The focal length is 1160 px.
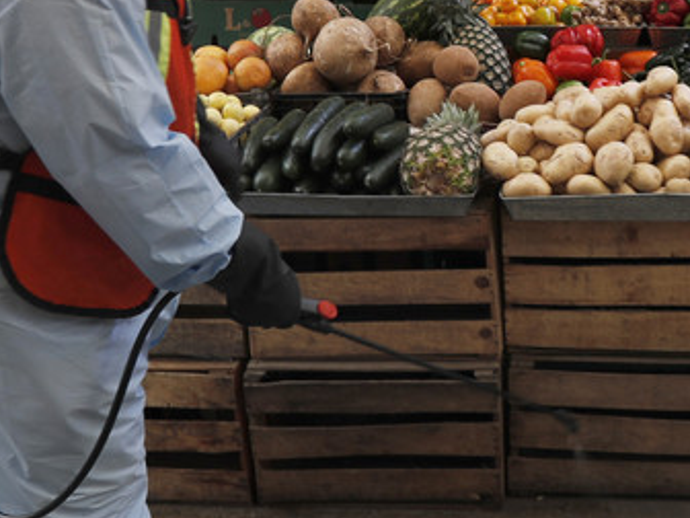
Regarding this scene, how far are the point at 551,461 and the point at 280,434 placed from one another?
2.86ft

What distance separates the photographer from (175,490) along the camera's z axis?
3.97 metres

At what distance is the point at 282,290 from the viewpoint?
8.74 feet

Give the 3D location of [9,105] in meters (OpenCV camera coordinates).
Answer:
(-0.61, -0.29, 2.29)

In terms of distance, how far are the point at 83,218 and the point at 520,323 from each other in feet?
5.26

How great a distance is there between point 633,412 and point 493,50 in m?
1.45

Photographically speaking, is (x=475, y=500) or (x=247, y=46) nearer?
(x=475, y=500)

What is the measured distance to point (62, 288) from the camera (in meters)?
2.51

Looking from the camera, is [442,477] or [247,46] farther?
[247,46]

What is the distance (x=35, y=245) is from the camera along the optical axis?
8.09 ft

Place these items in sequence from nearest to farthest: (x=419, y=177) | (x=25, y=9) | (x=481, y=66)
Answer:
1. (x=25, y=9)
2. (x=419, y=177)
3. (x=481, y=66)

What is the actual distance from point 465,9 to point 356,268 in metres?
1.37

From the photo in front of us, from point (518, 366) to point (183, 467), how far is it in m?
1.14

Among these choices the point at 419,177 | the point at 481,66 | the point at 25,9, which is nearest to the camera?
the point at 25,9

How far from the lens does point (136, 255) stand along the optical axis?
2366mm

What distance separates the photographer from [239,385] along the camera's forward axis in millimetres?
3824

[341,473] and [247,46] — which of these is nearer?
[341,473]

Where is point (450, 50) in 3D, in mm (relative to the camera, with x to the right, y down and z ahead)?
(386, -750, 4106)

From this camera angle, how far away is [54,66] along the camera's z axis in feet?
7.22

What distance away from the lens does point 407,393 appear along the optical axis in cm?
368

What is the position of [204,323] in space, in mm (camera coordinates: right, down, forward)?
(-423, 197, 3807)

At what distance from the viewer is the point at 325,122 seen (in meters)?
3.82

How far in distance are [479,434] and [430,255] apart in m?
0.59
